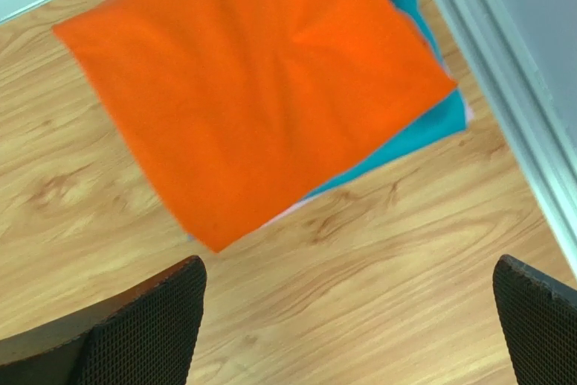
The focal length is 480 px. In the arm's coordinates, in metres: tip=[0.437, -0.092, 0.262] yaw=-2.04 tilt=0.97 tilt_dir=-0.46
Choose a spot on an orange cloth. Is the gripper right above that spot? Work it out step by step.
Orange cloth: at (259, 65)
Where the gripper would land: (360, 255)
Gap right in the picture ~ -0.070 m
Gap up in the picture ~ 0.135 m
Picture right, in the arm's axes = (cos(yaw), sin(yaw)) = (cos(-2.04), sin(-2.04)) = (-0.452, -0.892)
Picture up, in the arm's axes = (-sin(yaw), cos(yaw)) = (0.892, -0.452)
Move = gap right * picture right + gap up * picture up = -0.070 * (-0.452, -0.892) + 0.135 * (0.892, -0.452) = (0.152, 0.001) m
Goal = tip + move = (0.437, -0.092) + (0.152, 0.001) = (0.589, -0.091) m
Distance to move = sqrt(0.152**2 + 0.001**2) = 0.152 m
Lined up (within 0.02 m)? 0.152 >= 0.02, so no
